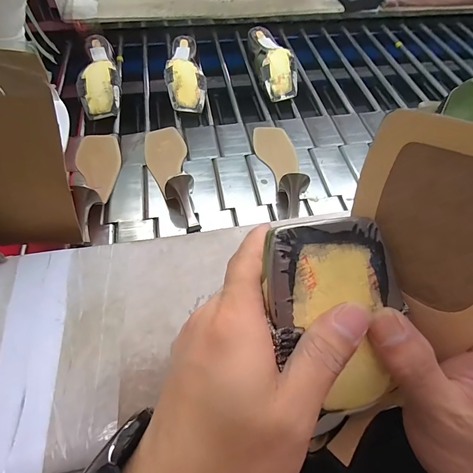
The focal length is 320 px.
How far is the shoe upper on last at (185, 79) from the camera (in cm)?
70.0
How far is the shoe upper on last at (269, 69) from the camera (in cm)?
74.7
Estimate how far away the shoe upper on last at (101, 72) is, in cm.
68.2
